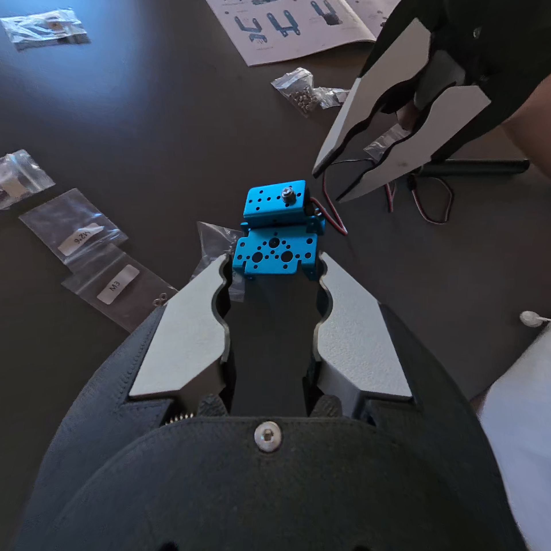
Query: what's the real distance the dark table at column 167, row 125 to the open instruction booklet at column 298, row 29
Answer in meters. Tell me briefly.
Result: The distance is about 0.227 meters.
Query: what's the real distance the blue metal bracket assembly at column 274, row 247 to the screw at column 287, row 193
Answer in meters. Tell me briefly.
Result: The distance is about 0.035 meters.
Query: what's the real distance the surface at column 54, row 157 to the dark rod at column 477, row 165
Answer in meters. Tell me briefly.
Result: The distance is about 0.406 meters.
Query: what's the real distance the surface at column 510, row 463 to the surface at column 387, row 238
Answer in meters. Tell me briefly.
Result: The distance is about 0.175 meters.
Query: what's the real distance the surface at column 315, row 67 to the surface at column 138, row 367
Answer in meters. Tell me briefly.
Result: The distance is about 0.364 meters.
